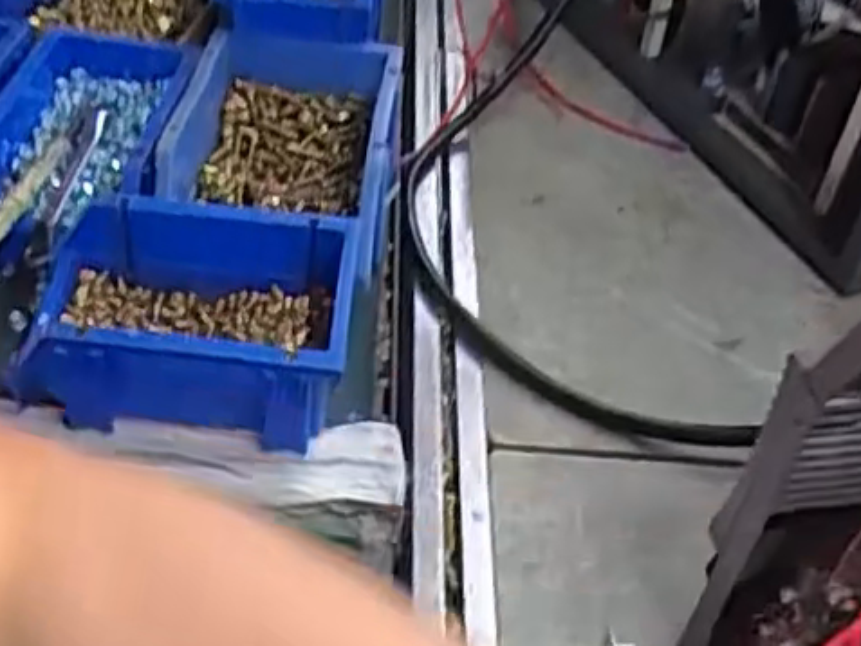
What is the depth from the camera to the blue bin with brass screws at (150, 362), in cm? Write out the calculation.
Edge pixels: (38, 306), (347, 342)
Actual span parallel to the image plane ~ 15.5 cm
Span in the image = sqrt((347 - 38)**2 + (342 - 306)**2) = 311 px
Focal length ~ 1110 px
Depth = focal length * actual span / span in the image = 1110 * 15.5 / 311 = 55.3 cm
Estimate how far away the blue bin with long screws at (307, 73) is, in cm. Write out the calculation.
Edge pixels: (394, 45), (361, 278)
Actual span parallel to the image plane ~ 13.8 cm
Span in the image = sqrt((394 - 361)**2 + (278 - 45)**2) = 235 px
Depth = focal length * actual span / span in the image = 1110 * 13.8 / 235 = 65.2 cm
